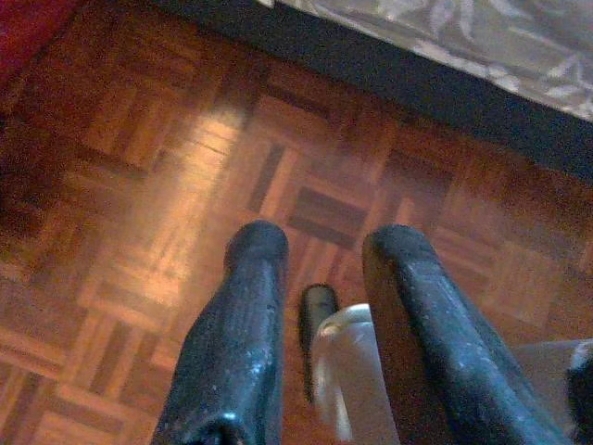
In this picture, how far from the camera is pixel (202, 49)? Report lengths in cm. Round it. I'd say 65 centimeters.
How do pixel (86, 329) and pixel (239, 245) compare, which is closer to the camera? Pixel (239, 245), by the look of it.
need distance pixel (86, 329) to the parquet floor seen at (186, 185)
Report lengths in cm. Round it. They're about 29 centimeters apart.
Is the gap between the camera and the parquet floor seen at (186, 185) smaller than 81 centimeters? Yes.
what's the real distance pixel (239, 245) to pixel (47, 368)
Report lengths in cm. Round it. My estimate is 71 centimeters.
